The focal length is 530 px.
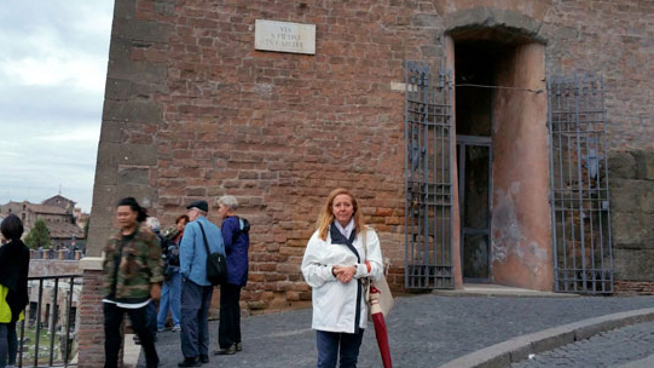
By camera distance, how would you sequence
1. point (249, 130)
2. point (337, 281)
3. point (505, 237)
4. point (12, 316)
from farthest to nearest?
point (505, 237) → point (249, 130) → point (12, 316) → point (337, 281)

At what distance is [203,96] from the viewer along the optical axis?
26.6ft

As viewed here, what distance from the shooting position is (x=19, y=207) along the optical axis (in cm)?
8197

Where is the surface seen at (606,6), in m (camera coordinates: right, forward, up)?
(5.09, 9.51, 3.23)

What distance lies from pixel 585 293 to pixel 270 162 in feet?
18.2

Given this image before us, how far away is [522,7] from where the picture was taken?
30.0 feet

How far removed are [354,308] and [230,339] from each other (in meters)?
2.65

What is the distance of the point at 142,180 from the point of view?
306 inches

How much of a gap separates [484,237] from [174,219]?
19.0ft

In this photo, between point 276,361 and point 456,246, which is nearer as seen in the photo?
point 276,361

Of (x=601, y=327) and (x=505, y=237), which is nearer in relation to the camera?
(x=601, y=327)

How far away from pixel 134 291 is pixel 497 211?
7.36 m

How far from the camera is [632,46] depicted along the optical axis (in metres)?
9.53

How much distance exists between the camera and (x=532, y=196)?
9143 millimetres

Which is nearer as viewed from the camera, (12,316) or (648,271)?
(12,316)

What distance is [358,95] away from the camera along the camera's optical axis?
28.0 feet

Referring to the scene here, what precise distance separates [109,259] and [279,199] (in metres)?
3.77

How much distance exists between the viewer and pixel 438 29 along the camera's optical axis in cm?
898

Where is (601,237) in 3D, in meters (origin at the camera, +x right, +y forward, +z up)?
(4.53, 8.56, -0.89)

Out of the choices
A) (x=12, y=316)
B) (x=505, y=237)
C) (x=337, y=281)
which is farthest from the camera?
(x=505, y=237)

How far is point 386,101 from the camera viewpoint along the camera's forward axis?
8.62m

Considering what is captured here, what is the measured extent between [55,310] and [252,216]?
312cm

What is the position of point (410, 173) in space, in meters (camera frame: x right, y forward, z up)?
(1.35, 8.52, 0.17)
